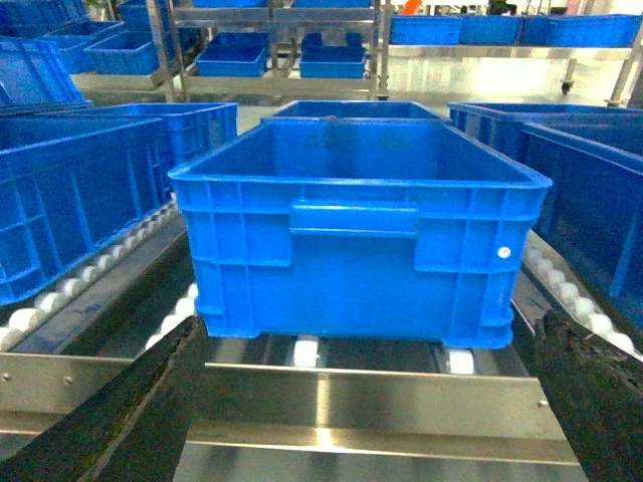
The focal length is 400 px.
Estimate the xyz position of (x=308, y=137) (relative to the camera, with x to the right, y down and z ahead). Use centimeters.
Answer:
(-3.8, -20.0, 70.7)

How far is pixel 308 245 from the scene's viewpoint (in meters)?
0.343

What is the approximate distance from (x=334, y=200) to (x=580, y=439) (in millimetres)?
255

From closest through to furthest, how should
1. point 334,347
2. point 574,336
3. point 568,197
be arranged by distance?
point 574,336, point 334,347, point 568,197

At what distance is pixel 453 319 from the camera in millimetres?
365

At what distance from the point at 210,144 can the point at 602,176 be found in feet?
2.457

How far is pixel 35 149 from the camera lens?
442mm

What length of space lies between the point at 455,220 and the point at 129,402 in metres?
0.294

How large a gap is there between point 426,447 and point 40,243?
473mm

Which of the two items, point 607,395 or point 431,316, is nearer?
point 607,395

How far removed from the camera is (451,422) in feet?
1.125

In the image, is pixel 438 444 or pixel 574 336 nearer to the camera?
pixel 574 336

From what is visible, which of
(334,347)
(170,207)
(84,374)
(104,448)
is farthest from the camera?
(170,207)

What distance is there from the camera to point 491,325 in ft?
1.215

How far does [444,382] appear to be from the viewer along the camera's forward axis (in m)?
0.323

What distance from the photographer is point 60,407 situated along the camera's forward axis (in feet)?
1.203

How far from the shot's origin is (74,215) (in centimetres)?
52.0

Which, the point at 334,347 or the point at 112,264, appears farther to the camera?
the point at 112,264

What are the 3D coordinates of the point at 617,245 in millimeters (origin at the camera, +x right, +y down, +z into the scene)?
(330, -7, 463)

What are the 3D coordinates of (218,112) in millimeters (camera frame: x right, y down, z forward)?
(-264, -326, 949)

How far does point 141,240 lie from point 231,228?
1.292 ft

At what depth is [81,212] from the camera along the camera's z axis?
20.77 inches

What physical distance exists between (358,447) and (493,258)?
0.206 metres
